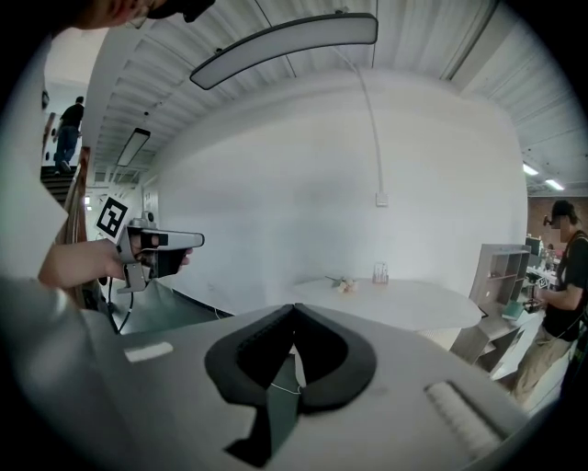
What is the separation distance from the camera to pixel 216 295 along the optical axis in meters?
1.495

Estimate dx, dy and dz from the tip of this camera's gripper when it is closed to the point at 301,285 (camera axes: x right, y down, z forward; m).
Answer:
(0.060, 0.302, 0.830)

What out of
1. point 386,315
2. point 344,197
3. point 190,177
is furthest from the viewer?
point 190,177

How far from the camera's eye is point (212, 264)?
1.420 m

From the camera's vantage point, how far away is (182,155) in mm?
1382

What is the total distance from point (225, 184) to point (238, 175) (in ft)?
0.568

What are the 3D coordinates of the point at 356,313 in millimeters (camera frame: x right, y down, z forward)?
(312, 395, 613)

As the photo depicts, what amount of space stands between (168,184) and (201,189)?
86.6cm

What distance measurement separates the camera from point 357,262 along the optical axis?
96.3 centimetres

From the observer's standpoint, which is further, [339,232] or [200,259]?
[200,259]

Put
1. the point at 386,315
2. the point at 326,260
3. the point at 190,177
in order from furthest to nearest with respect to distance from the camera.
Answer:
the point at 190,177, the point at 326,260, the point at 386,315

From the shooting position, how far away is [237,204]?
1.199 metres

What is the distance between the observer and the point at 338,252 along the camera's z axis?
3.267 ft

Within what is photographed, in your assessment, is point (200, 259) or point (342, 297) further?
point (200, 259)

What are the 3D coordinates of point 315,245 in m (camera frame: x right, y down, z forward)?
(0.162, 0.077, 1.040)

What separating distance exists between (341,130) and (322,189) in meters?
0.485

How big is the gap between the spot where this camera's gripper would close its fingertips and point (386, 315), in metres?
0.731

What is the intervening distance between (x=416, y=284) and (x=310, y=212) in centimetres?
95.1

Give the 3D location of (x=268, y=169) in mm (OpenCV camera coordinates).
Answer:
(-209, -535, 1063)

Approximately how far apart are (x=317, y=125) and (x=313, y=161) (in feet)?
0.991

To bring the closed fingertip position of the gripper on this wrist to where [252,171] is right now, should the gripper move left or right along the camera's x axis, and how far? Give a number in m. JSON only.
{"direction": "left", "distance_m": 0.356}

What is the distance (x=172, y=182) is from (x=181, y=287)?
159.6 centimetres

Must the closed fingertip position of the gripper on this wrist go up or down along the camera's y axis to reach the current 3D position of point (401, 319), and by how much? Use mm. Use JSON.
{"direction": "down", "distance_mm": 353}

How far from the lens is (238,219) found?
4.002 feet

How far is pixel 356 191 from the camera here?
2.945 ft

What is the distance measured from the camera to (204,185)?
130.2 centimetres
